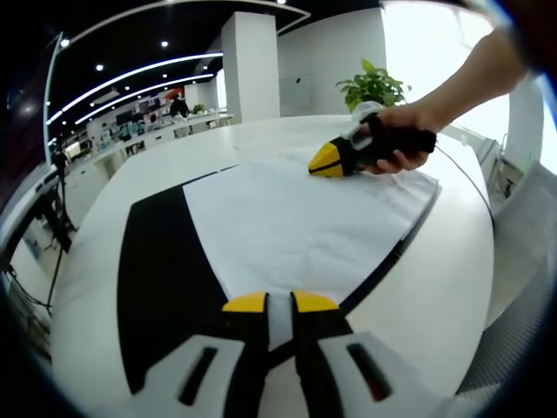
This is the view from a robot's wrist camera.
Seen from the camera, of the surface at x=204, y=336 and the surface at x=361, y=96 the further one is the surface at x=361, y=96.
As for the surface at x=211, y=331 and the surface at x=205, y=138, the farther away is the surface at x=205, y=138.
The camera is separated from the surface at x=165, y=71 by 387 centimeters.
Measured in 3D, the distance from the surface at x=205, y=138 to the surface at x=204, y=336 is 77 centimeters.
Measured from the camera, the closer of the surface at x=390, y=308 and the surface at x=253, y=72 is the surface at x=390, y=308.
A string stretched from the surface at x=390, y=308 to the surface at x=165, y=71 would measure 711 centimeters.
